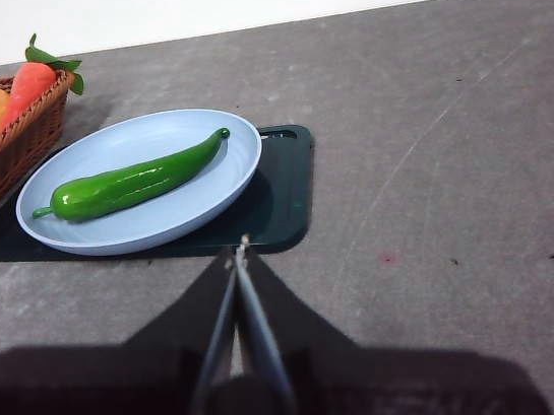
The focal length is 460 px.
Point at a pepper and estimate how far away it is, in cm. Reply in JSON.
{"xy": [132, 182], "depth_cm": 35.5}
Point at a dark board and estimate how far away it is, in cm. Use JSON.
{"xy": [285, 192], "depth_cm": 35.0}
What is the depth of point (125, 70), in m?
0.675
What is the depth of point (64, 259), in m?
0.340
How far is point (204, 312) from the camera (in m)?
0.090
